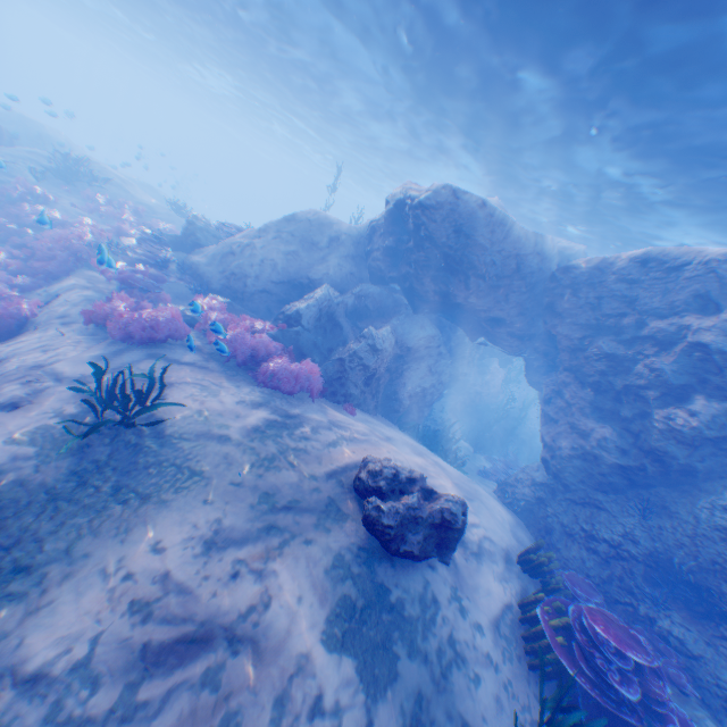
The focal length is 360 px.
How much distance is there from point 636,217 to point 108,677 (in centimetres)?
2178

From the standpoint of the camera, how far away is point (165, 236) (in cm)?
1332

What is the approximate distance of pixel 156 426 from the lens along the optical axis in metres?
6.12

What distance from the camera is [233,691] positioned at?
3.68 metres

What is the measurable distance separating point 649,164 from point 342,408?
43.2ft

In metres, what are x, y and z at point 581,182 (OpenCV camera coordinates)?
(9.53, -7.94, 15.92)

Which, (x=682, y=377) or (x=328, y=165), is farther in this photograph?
(x=328, y=165)

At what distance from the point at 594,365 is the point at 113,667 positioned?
1114cm

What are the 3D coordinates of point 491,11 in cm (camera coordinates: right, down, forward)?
(339, -932, 964)

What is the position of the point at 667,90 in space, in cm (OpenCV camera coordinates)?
(763, -686, 913)

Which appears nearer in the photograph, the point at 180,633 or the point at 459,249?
the point at 180,633

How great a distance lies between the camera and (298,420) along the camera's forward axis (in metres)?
7.76

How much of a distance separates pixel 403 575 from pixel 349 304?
8.55 metres

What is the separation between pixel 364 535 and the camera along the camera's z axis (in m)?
5.52

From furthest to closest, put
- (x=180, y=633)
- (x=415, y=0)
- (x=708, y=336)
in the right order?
(x=415, y=0) > (x=708, y=336) > (x=180, y=633)

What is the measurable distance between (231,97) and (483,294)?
38.9m

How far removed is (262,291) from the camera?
1262 cm

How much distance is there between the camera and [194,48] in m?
26.9

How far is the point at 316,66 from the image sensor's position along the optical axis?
61.5 ft

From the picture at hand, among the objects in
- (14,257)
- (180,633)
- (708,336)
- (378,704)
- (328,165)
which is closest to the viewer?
(180,633)

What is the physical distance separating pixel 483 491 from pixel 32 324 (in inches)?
487

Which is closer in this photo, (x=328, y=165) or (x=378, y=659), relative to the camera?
(x=378, y=659)

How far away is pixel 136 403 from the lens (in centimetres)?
614
